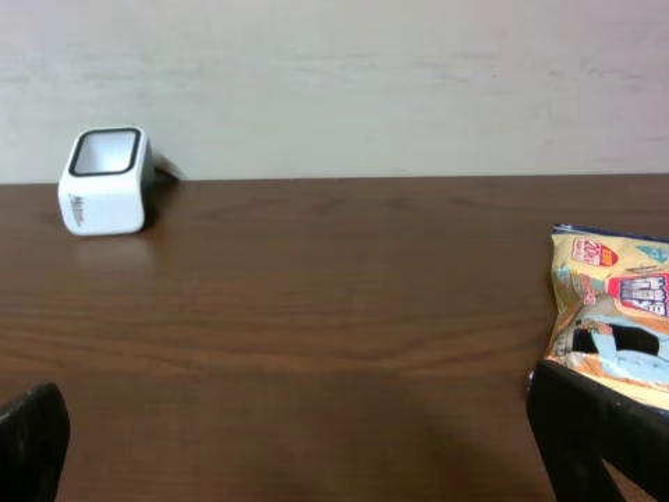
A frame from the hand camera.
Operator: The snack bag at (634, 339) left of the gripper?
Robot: Nope
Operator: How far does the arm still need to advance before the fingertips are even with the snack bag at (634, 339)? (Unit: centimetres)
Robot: Projected onto the approach axis, the distance from the fingertips to the snack bag at (634, 339) comes to 15.4 centimetres.
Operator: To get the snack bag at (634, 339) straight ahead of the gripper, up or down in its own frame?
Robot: In the gripper's own frame, the vertical direction toward the snack bag at (634, 339) is down.
